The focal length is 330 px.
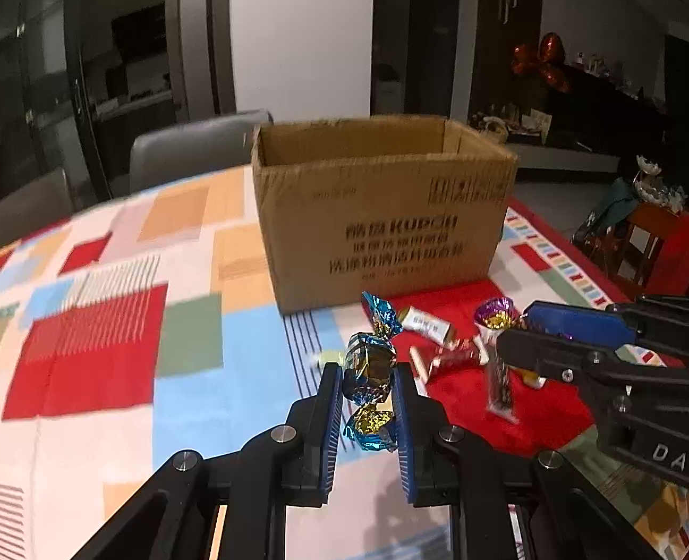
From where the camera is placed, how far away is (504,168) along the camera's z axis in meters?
0.251

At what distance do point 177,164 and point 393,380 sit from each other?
74.3cm

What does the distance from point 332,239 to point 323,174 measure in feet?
0.192

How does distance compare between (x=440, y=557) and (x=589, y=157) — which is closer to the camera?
(x=440, y=557)

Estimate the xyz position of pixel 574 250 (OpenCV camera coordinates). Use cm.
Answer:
(33.6, -4.6, 39.3)

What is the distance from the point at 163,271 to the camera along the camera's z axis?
15.02 inches

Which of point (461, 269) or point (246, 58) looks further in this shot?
point (246, 58)

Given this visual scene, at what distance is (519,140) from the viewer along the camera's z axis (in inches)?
80.82

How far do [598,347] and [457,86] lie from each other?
284.8 centimetres

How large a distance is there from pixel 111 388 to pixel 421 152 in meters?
0.438

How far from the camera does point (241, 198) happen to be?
52.7 cm

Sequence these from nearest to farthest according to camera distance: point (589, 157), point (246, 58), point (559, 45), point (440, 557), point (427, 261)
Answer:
point (440, 557) < point (427, 261) < point (246, 58) < point (559, 45) < point (589, 157)

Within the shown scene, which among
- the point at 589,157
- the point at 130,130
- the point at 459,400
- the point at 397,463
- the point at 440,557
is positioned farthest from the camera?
the point at 130,130

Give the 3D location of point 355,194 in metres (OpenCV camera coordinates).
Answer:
(0.008, -0.065, 0.243)

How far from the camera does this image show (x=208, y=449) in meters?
0.212

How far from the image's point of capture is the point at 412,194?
254 millimetres

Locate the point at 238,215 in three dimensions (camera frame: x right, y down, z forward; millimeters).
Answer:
(-164, -99, 480)

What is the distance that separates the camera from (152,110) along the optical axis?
2.499 meters

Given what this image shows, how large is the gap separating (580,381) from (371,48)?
149.6cm

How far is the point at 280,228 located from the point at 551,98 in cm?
304.1

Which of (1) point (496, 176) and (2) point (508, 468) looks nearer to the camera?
(2) point (508, 468)

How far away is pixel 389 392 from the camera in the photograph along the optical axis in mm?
109

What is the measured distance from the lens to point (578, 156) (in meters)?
2.244
